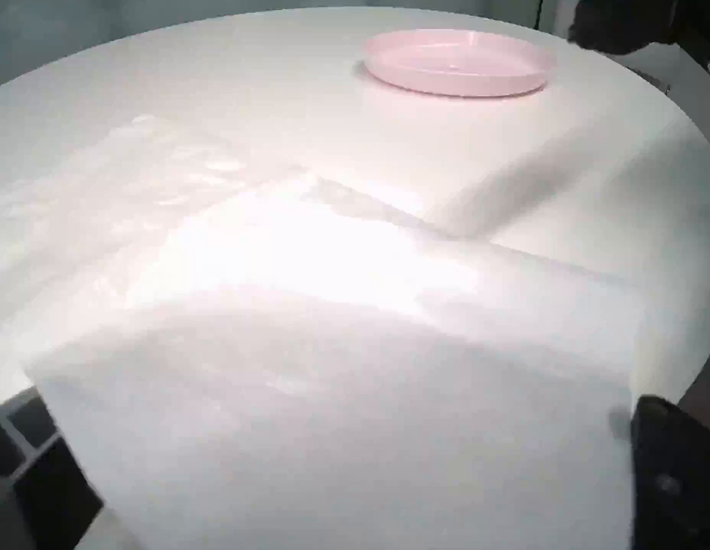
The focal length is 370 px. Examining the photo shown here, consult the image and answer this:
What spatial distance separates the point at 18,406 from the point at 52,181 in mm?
218

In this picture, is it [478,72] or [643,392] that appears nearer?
[643,392]

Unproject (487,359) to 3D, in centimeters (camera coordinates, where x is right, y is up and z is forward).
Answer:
(4.6, -2.9, 13.1)

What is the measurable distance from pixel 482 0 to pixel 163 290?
165.1 cm

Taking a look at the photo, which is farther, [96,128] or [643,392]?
[96,128]

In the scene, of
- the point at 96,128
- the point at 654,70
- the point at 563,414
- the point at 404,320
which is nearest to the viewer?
the point at 563,414

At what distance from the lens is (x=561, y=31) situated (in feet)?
5.097

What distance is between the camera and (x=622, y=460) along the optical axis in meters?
0.100

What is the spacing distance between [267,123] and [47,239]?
16.6 centimetres

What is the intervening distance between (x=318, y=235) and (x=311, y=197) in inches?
1.31

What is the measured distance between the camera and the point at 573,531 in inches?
3.43

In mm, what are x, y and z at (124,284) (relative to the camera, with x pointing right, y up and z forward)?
(-98, -5, 145)

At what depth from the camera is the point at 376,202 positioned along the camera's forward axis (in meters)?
0.188

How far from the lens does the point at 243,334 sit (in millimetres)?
129

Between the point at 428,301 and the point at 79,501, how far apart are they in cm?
12.2

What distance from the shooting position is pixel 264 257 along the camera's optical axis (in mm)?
156

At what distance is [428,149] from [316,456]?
7.49 inches

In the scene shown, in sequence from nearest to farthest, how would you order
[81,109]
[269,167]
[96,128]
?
[269,167] < [96,128] < [81,109]

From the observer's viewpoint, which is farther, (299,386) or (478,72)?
(478,72)

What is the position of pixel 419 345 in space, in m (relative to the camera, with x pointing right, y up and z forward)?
(0.023, -0.025, 0.132)

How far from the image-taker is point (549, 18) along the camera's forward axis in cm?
157.3

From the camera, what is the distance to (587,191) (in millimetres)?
201

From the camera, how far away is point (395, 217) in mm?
179
